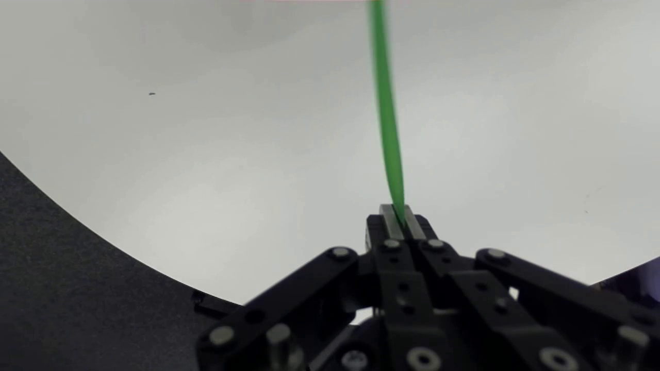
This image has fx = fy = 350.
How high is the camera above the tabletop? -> 38.6 cm
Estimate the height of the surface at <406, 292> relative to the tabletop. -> 33.4 cm
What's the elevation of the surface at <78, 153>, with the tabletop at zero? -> 0.0 cm
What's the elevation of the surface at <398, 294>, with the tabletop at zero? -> 33.4 cm
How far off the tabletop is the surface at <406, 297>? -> 33.5 cm
